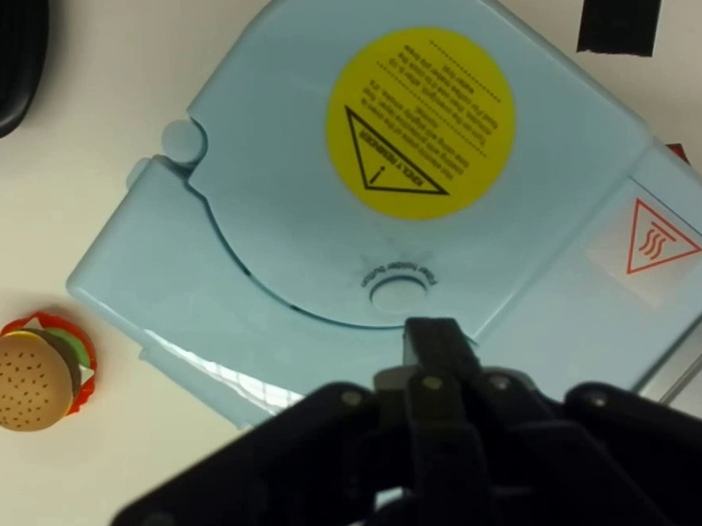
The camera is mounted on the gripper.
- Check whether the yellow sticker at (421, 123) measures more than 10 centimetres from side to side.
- No
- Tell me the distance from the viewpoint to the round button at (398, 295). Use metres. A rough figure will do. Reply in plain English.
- From the lens, the round button at (398, 295) is about 0.22 metres away.
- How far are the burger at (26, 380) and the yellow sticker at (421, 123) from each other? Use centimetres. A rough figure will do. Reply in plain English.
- From the burger at (26, 380) to the yellow sticker at (421, 123) it is 32 centimetres.
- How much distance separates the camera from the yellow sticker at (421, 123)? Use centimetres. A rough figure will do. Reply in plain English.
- The yellow sticker at (421, 123) is at a depth of 21 centimetres.
